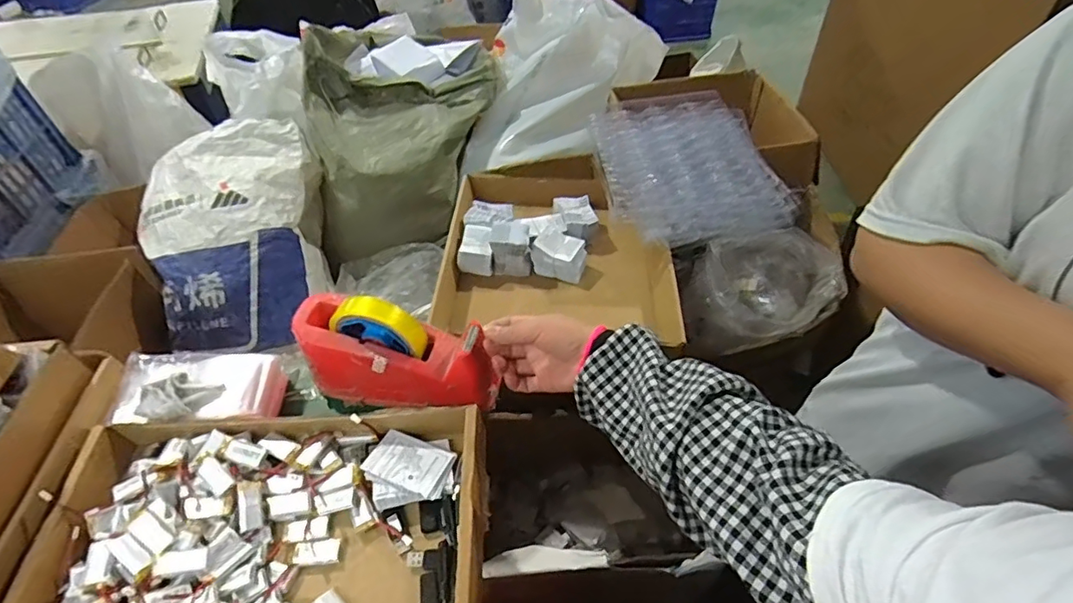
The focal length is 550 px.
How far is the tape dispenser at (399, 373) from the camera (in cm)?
56.2
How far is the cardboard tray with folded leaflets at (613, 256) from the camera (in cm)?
93.5
